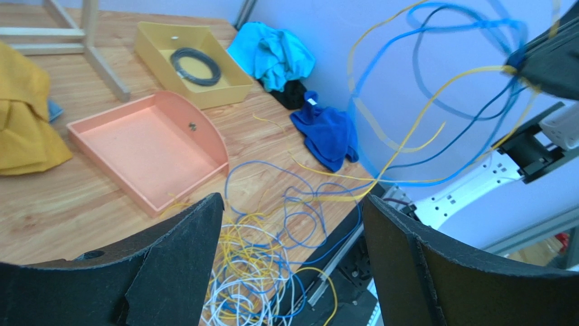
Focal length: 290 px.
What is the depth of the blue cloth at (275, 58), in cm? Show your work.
Physical span ≈ 22.0 cm
Opposite edges: (243, 26), (296, 79)
Span in pixels = √((296 - 243)² + (79 - 26)²) = 75 px
Distance from the camera = focal length × physical span / span in pixels = 290 × 22.0 / 75 = 85.1 cm
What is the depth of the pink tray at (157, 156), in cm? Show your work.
Physical span ≈ 18.0 cm
Opposite edges: (106, 174), (202, 113)
Span in pixels = √((202 - 106)² + (174 - 113)²) = 114 px
Distance from the camera = focal length × physical span / span in pixels = 290 × 18.0 / 114 = 45.8 cm
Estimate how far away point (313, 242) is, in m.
0.58
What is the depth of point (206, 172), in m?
0.54
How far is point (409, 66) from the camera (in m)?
0.74
